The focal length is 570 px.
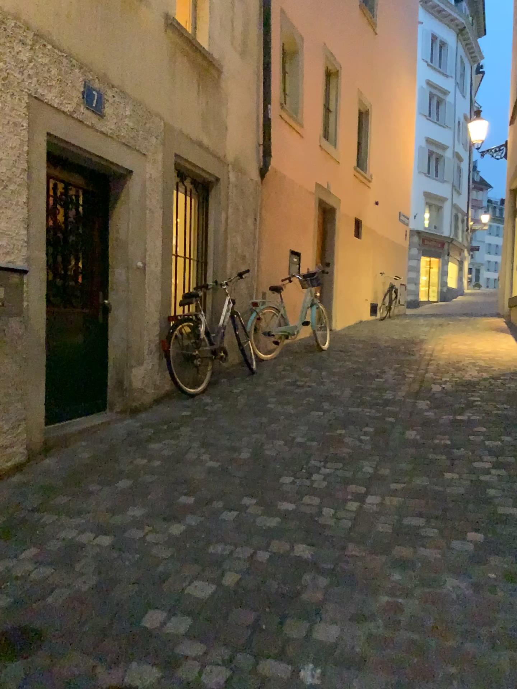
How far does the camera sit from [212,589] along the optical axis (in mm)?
2119

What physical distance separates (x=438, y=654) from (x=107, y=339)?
133 inches

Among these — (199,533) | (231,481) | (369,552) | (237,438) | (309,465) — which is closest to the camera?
(369,552)

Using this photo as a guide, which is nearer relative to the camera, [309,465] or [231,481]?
[231,481]

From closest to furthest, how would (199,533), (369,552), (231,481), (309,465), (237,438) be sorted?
(369,552) → (199,533) → (231,481) → (309,465) → (237,438)

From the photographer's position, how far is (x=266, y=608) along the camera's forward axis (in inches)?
78.9

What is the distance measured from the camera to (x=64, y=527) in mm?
2615

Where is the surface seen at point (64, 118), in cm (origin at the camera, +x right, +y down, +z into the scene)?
(-123, -139, 364)

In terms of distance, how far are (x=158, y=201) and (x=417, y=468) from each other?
2978 mm

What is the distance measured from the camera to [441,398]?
15.4 ft

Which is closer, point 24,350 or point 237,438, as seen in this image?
point 24,350

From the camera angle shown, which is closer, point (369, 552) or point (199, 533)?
point (369, 552)

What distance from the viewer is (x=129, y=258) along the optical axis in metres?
4.57

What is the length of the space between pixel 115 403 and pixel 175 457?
1217 mm

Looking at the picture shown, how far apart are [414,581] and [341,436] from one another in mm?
1732

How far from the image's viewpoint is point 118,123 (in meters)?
4.23

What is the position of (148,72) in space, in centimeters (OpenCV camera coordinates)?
(-88, -214, 462)

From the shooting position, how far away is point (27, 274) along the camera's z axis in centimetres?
343

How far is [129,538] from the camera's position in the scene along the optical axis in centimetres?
251

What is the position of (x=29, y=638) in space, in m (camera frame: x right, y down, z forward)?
(-0.75, 0.99, 1.88)

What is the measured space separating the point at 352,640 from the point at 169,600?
2.18ft

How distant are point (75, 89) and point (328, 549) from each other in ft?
10.5

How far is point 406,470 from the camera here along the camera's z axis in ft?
10.6
